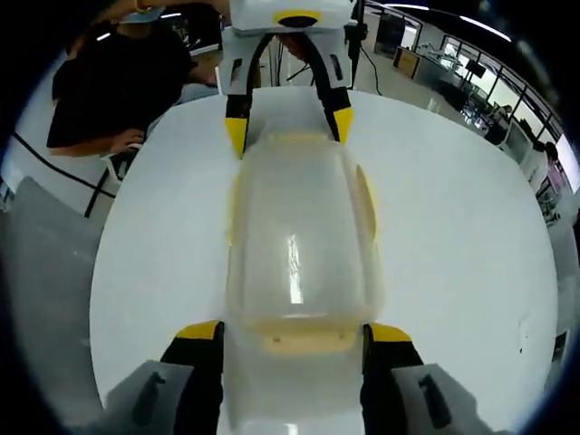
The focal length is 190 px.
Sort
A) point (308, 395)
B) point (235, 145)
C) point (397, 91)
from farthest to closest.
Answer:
1. point (397, 91)
2. point (235, 145)
3. point (308, 395)

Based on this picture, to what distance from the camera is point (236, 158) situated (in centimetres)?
18.8

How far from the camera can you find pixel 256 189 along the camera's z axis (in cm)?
16.3

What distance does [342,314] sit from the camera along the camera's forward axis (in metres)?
0.12

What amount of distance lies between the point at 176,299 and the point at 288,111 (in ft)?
0.85

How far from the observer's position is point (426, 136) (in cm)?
22.1

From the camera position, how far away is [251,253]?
141 millimetres

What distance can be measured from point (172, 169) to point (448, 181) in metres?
0.34

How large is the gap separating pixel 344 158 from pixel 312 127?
2.64 inches

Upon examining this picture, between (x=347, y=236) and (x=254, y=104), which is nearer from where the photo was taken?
(x=347, y=236)

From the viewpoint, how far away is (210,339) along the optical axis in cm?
8.2

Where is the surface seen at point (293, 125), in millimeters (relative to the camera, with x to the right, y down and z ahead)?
(3, -134, 213)

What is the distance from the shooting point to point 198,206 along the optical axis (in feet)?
0.53

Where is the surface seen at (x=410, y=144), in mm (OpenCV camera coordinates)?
(164, -121, 206)

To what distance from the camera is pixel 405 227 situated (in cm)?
15.2

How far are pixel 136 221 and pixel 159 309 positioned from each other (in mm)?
102

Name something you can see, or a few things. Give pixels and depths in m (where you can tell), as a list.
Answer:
- white table [453,227]: 0.153 m
- clear plastic food container [294,240]

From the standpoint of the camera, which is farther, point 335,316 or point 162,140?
point 162,140
